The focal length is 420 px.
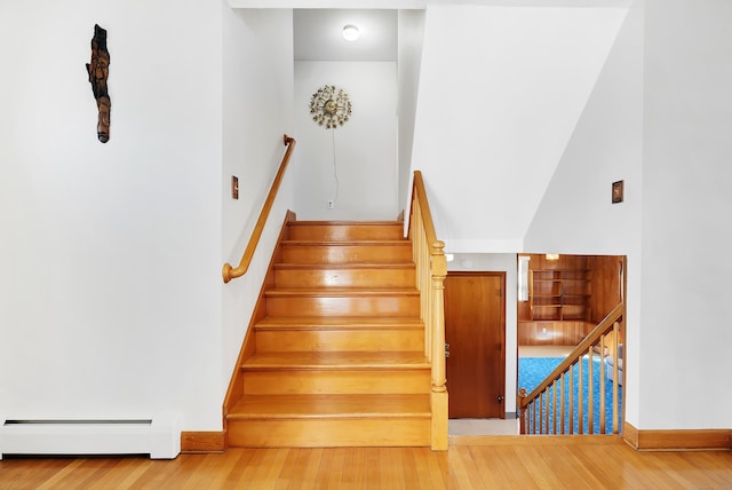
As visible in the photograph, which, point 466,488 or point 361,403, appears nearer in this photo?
point 466,488

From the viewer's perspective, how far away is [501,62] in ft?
8.23

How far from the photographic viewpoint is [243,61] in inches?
100

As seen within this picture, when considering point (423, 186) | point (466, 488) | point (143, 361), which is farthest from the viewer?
point (423, 186)

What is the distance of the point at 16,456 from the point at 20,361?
0.47m

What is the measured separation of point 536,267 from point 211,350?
825 centimetres

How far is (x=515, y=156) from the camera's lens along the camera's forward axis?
2971 mm

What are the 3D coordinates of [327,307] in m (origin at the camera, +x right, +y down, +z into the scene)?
(-0.27, 0.45, 3.02)

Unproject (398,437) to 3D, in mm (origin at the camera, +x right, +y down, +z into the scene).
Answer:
(173, 1025, 2248)

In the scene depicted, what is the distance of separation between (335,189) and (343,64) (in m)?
1.61

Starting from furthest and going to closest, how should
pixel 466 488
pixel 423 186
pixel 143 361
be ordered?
1. pixel 423 186
2. pixel 143 361
3. pixel 466 488

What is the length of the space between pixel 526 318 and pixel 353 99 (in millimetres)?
6182

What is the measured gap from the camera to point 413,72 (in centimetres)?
309

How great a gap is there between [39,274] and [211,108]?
4.09ft

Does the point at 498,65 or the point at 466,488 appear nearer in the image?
the point at 466,488

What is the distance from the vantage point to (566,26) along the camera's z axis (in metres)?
2.34

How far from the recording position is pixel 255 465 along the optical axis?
2080 mm

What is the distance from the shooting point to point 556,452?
219 centimetres

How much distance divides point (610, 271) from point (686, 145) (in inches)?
285

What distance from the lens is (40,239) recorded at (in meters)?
2.20

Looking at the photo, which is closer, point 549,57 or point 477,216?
point 549,57

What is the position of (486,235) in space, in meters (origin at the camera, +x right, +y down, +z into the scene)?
(1.01, -0.08, 3.55)

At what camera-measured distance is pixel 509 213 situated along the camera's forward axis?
3.39 m
